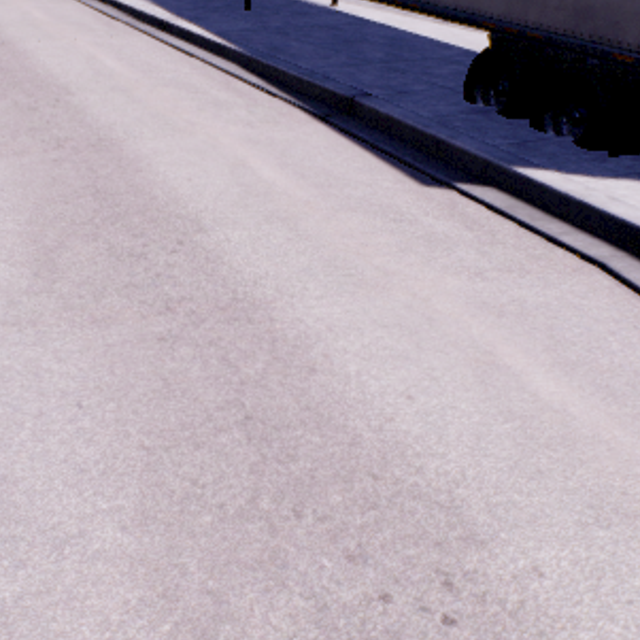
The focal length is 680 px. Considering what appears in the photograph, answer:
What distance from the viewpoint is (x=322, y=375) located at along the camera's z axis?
13.8 feet

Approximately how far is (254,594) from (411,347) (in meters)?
2.18

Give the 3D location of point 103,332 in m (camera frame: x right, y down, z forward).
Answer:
(-1.46, 0.08, 4.34)

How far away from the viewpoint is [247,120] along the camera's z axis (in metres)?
8.90

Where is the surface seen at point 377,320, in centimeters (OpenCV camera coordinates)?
(35, 0, 485)

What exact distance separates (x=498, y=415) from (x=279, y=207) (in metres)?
3.18

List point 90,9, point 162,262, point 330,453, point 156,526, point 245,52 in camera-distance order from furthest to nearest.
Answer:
point 90,9 → point 245,52 → point 162,262 → point 330,453 → point 156,526

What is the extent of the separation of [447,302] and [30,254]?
10.6 ft

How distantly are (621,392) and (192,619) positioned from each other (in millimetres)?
2955

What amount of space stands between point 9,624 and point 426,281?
3823 millimetres

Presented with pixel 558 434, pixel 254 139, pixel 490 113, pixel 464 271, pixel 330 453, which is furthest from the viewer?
pixel 490 113

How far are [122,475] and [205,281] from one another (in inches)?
82.2

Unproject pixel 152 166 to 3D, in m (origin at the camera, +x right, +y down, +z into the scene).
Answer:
(-1.84, -1.65, 7.12)

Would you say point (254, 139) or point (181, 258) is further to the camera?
point (254, 139)

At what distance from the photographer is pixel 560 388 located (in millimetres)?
4383

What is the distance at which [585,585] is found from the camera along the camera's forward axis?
313 cm

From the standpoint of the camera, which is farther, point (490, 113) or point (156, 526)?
point (490, 113)

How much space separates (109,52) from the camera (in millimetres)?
12225

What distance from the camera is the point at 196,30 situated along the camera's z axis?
12.9 metres

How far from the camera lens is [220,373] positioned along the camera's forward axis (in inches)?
162

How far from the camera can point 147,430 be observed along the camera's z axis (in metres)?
3.58

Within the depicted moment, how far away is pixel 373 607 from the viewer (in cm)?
286

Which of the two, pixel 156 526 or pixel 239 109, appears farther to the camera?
pixel 239 109
